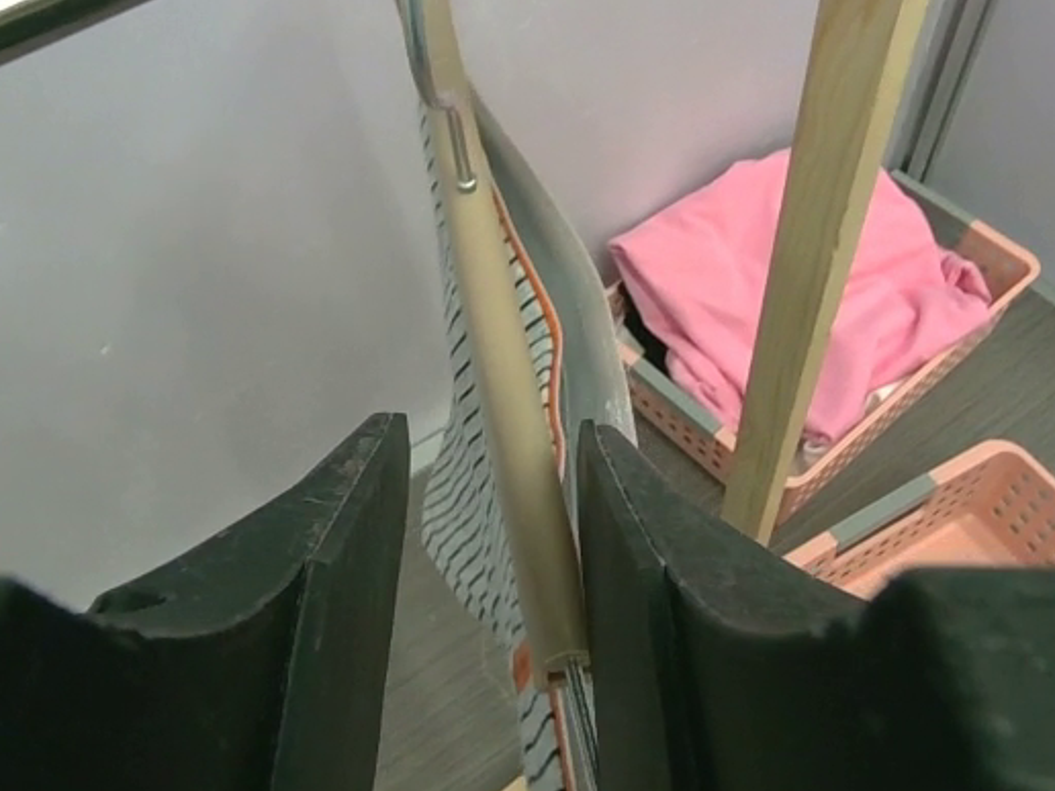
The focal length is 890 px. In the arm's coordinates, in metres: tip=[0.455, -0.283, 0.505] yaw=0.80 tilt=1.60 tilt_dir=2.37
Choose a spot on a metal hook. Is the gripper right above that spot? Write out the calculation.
Metal hook: pixel (454, 121)
Going straight down, the gripper lands at: (486, 445)
Gap right in the picture ~ -0.005 m
Gap up in the picture ~ 0.066 m
Picture right, in the arm's axes = (cos(yaw), sin(yaw)) = (cos(0.80), sin(0.80)) = (0.697, 0.717)
Picture up, in the arm's axes = (-sin(yaw), cos(yaw)) = (-0.717, 0.697)
Move = gap right * picture right + gap up * picture up = -0.005 * (0.697, 0.717) + 0.066 * (-0.717, 0.697) = (-0.051, 0.042) m
New position = tip + move = (0.455, -0.283) + (-0.051, 0.042) = (0.404, -0.241) m
Length of the move = sqrt((-0.051)**2 + 0.042**2) = 0.066 m
Lined up (within 0.02 m)? 0.066 >= 0.02, so no
